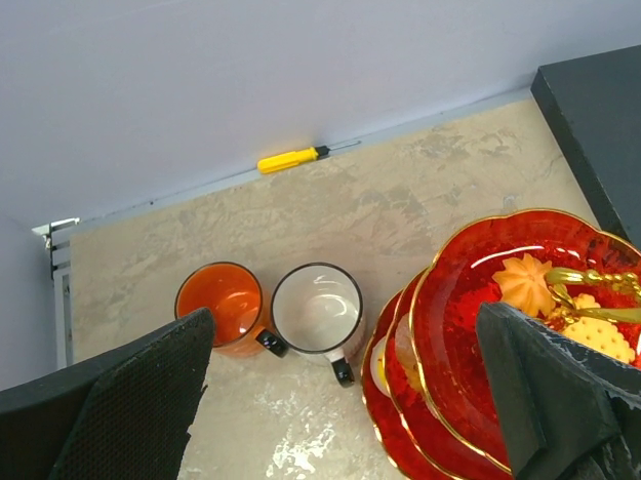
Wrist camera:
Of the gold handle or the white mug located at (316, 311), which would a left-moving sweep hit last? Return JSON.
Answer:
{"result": "the white mug"}
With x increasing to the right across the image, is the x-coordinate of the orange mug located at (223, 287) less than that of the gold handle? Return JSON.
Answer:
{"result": "yes"}
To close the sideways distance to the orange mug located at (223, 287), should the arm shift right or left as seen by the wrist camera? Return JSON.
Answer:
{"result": "left"}
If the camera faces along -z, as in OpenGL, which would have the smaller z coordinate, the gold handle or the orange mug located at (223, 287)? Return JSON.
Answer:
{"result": "the orange mug"}
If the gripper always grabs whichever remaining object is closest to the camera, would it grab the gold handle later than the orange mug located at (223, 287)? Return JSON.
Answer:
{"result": "no"}
